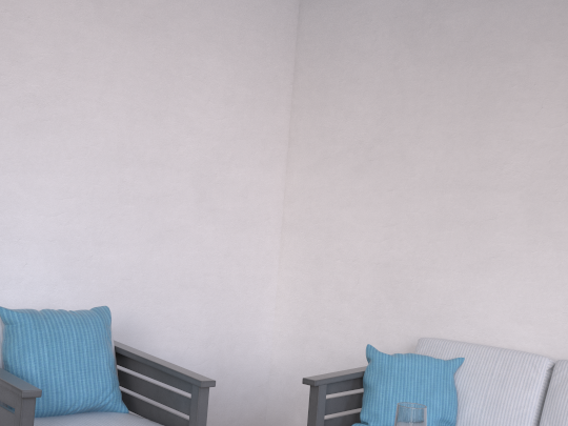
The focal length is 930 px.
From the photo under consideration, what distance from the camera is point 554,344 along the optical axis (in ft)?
13.1

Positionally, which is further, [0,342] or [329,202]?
[329,202]

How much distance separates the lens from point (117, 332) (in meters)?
4.37

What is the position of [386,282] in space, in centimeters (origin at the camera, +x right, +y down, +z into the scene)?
(51, 34, 463)

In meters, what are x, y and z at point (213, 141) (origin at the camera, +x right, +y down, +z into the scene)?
(-0.36, -0.37, 4.75)

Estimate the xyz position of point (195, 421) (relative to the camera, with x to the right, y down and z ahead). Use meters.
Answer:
(-0.34, 0.79, 3.57)

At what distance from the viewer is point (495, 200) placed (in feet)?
13.9

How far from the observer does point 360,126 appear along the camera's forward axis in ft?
15.8

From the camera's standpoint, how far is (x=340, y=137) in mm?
4901

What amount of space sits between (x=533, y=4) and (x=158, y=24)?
1.75 metres

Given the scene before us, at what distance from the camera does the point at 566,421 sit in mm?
3625

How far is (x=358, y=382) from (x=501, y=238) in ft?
3.00

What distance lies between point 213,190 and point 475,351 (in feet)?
5.14

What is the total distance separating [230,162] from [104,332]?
138 centimetres

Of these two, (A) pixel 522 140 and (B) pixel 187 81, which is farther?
(B) pixel 187 81

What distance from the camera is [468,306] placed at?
14.1ft

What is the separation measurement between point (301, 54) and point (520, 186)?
156 cm

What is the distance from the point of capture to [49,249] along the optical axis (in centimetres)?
409

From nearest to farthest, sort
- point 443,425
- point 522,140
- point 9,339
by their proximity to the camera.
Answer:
point 9,339
point 443,425
point 522,140

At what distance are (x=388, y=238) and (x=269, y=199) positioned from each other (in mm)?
761

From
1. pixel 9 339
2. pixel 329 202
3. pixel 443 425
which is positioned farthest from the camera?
pixel 329 202

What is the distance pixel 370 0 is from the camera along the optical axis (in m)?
4.82

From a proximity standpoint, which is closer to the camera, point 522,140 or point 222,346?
point 522,140
